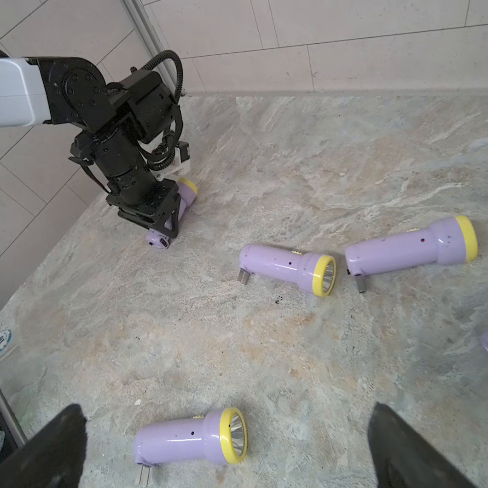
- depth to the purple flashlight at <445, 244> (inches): 12
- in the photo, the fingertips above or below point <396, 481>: above
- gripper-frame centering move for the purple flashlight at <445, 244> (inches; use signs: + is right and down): 9, 2
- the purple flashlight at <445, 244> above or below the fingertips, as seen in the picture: above
